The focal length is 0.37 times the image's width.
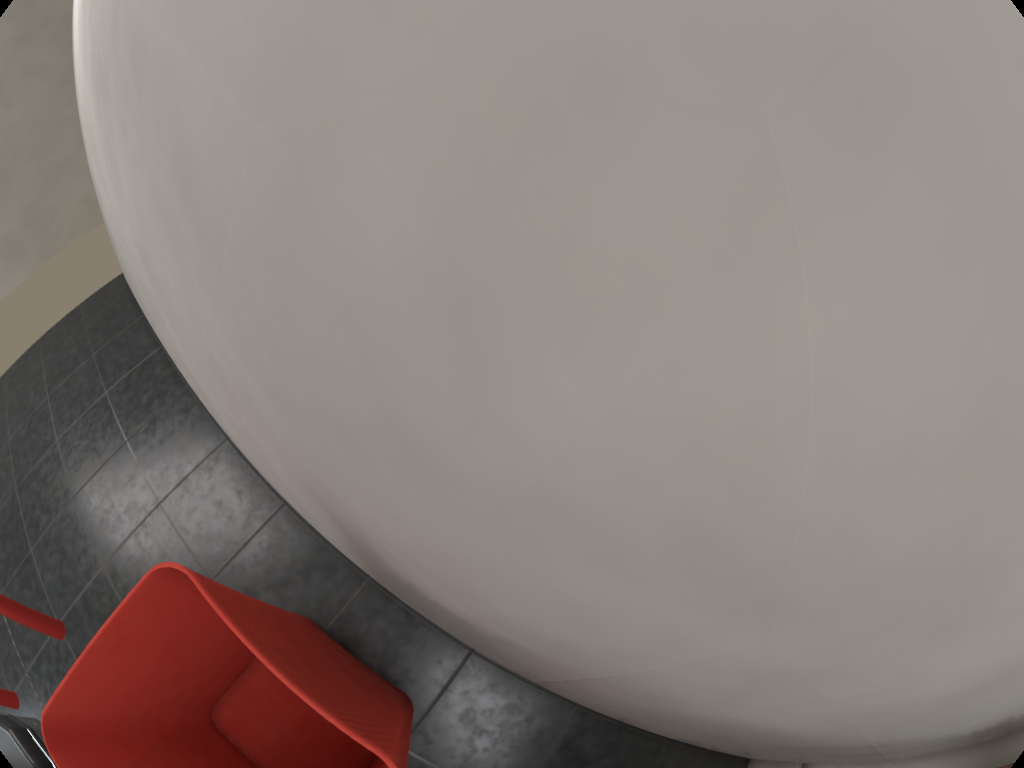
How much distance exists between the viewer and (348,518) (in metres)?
0.428

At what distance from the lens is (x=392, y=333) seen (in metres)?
0.127

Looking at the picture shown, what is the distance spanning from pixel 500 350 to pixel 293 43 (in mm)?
119

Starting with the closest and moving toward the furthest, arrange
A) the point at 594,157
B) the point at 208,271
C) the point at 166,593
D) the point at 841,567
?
the point at 594,157
the point at 841,567
the point at 208,271
the point at 166,593

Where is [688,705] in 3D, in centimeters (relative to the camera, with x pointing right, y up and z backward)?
(19.9, -36.2, -28.5)

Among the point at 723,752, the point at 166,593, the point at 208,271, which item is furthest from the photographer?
the point at 723,752

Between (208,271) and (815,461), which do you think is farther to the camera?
(208,271)

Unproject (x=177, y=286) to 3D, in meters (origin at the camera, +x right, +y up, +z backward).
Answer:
(-0.399, 0.116, -0.318)

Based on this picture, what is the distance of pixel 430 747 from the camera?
2.055 ft

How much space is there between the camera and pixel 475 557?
9.30 inches

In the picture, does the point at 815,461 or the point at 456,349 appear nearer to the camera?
the point at 815,461

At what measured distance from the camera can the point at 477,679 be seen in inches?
30.69

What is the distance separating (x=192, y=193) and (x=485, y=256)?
22.9cm

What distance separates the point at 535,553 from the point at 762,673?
17.9cm

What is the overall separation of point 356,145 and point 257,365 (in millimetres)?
243

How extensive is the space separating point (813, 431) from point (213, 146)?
254 millimetres

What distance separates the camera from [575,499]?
0.427 feet

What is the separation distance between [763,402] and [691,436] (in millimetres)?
21

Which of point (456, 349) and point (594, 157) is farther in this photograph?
point (456, 349)

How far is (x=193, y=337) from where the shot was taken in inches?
16.26

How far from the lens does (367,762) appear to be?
552mm

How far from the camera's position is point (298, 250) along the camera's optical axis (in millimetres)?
128

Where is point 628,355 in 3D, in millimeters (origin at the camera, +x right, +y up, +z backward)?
(26, 6, -83)
